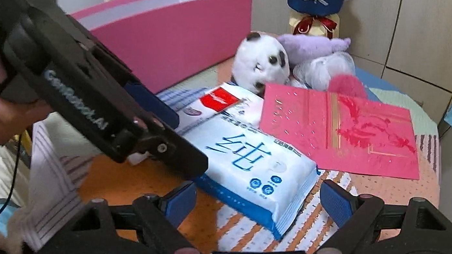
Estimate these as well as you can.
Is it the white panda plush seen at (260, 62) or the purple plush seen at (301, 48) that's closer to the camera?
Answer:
The white panda plush.
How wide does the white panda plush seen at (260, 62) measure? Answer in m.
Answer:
0.069 m.
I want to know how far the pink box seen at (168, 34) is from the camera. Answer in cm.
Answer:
27.2 cm.
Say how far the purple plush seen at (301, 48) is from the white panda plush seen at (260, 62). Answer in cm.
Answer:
8.0 cm.
